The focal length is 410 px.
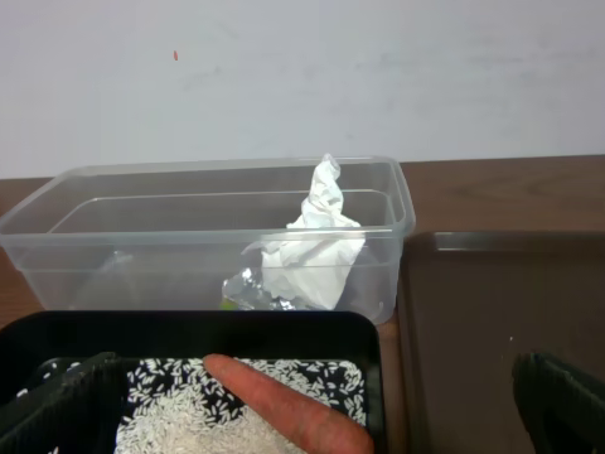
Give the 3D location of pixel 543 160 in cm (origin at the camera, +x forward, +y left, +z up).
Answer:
(58.2, -35.5, 9.7)

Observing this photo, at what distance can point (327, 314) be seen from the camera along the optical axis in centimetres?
28.8

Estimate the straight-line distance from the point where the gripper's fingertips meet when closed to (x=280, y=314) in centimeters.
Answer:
20.1

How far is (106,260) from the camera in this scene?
1.011ft

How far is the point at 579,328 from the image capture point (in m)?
0.309

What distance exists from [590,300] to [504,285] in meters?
0.068

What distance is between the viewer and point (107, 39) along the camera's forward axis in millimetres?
555

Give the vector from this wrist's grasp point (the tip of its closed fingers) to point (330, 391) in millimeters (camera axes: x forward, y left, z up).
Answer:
(186, -16, -80)

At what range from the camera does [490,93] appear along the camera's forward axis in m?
0.554

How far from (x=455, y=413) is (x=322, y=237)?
0.144 metres

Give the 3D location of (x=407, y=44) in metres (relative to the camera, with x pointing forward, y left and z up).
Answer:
(0.531, -0.139, 0.240)

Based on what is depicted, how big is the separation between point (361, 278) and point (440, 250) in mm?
145

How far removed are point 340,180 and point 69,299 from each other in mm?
253

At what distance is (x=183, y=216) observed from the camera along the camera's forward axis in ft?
1.399

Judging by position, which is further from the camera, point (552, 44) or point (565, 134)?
point (565, 134)

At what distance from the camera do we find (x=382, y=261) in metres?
0.290

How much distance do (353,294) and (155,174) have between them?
233 mm

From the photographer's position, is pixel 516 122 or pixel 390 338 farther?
pixel 516 122

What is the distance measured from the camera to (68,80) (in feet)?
1.924

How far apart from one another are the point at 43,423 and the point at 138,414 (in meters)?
0.239

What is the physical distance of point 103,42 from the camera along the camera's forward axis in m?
0.558

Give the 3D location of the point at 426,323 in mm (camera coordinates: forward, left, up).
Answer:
(329, -101, -79)

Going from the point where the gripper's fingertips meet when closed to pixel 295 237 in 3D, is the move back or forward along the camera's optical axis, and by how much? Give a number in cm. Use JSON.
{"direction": "forward", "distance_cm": 18.6}

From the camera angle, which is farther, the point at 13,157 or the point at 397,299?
the point at 13,157

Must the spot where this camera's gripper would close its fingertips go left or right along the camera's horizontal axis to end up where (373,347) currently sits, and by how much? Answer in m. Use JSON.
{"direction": "right", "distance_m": 0.045}

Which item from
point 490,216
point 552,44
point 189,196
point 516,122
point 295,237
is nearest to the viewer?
point 295,237

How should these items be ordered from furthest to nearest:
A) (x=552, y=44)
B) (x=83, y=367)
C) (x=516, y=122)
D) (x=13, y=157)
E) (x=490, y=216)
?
(x=13, y=157) > (x=516, y=122) > (x=552, y=44) > (x=490, y=216) > (x=83, y=367)
